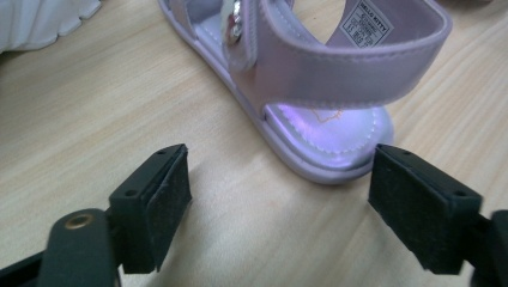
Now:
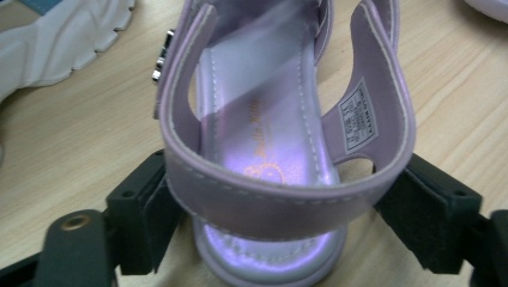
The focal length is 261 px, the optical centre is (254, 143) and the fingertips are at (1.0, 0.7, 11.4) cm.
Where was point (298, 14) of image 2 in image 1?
out of view
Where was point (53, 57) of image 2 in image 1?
[39, 20]
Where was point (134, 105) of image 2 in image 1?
[123, 67]
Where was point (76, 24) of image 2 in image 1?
out of view
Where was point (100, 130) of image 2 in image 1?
[92, 89]
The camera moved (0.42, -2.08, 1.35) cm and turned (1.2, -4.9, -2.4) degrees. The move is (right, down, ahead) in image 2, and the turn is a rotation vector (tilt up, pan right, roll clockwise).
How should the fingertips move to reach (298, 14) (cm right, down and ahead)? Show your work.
Match in image 1: out of view, so can't triangulate
Depth by eye ≈ 11.7 cm
Right of the camera = (x - centre x) * depth / focal length = (298 - 254) * 11.7 / 261 = 2.0 cm
Down from the camera = (y - centre y) * depth / focal length = (14 - 143) * 11.7 / 261 = -5.8 cm
Offset = (right, down, depth) - fingertips = (2.0, -5.8, 11.7) - (1.0, 0.7, 11.4) = (1.0, -6.5, 0.3) cm
Would closing now pinch that exact spot? no
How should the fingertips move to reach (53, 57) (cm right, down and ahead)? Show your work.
Match in image 1: (39, 20)
Lens distortion: small
Without the rotation = (39, 20) rotated by (-1.2, 4.9, 2.4) degrees = (81, 26)
Disparity in y = 26 - 57 = -31 px
Pixels from centre = 26 - 143 = -117 px
Depth = (focal length * move down - pixels from centre * move ahead) / disparity = (261 * (-2.08) - (-117) * 1.35) / (-31) = (-542.88 - (-157.95)) / (-31) = -384.93 / (-31) = 12.4 cm
Right of the camera ≈ -9.7 cm
Down from the camera ≈ -4.1 cm
Offset = (right, down, depth) - fingertips = (-9.7, -4.1, 12.4) - (1.0, 0.7, 11.4) = (-10.7, -4.8, 1.0) cm
Would closing now pinch that exact spot? no
